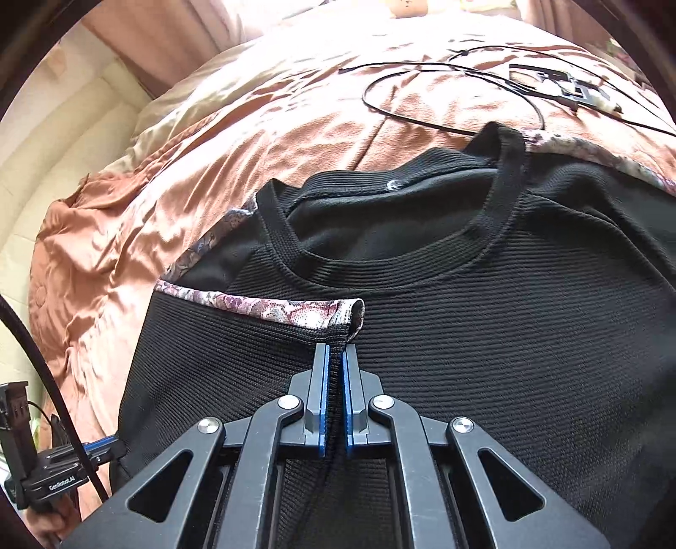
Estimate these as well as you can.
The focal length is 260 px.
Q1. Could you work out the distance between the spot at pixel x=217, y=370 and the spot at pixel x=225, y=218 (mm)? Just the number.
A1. 115

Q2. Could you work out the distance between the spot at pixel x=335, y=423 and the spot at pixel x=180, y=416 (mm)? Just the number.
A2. 107

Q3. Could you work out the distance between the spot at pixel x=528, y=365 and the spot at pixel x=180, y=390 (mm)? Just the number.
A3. 195

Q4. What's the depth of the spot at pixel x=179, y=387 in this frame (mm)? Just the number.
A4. 143

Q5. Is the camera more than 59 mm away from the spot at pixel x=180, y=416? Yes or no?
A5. Yes.

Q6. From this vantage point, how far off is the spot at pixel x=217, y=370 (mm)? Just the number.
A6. 140

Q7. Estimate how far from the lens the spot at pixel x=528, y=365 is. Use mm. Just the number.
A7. 87

